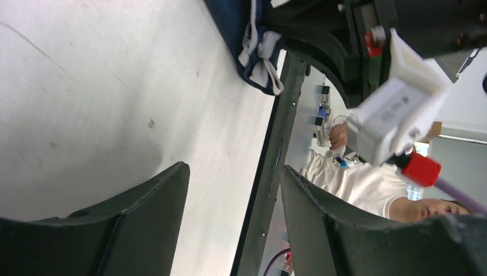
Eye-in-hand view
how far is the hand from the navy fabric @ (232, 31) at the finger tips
11.1 centimeters

